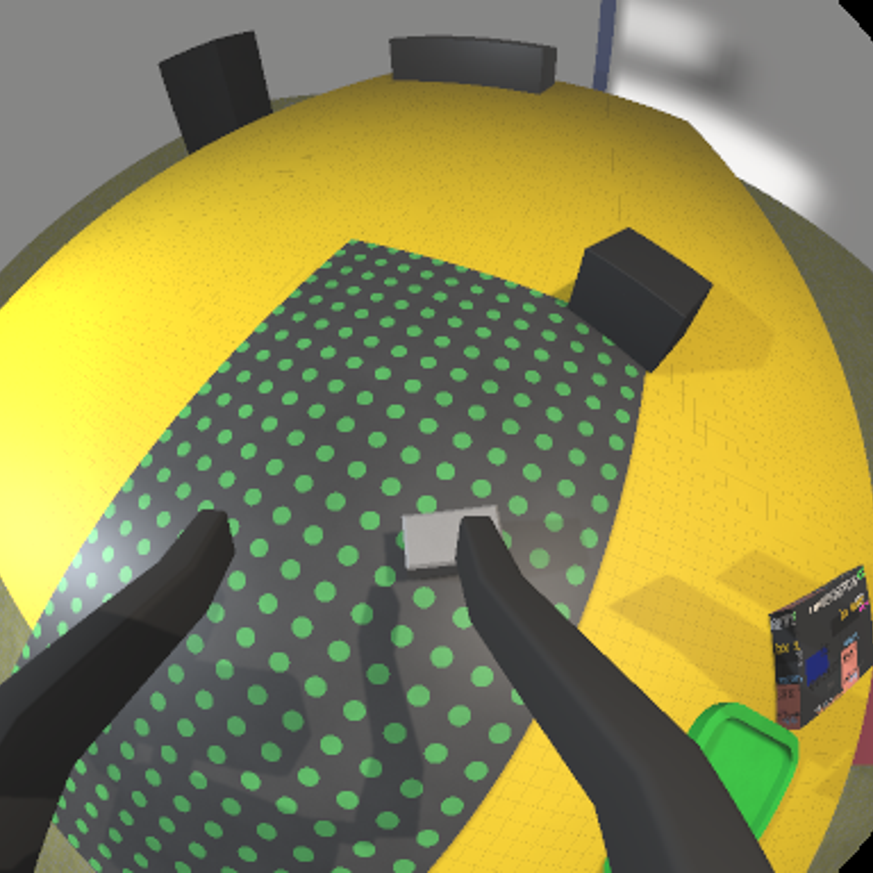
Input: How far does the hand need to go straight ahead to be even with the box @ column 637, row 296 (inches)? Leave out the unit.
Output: 5.0
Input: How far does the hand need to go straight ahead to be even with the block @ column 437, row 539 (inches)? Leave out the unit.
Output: 1.6
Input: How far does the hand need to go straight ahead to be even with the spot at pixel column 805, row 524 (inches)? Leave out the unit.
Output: 1.2
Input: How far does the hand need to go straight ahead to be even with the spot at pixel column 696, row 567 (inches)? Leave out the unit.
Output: 1.2
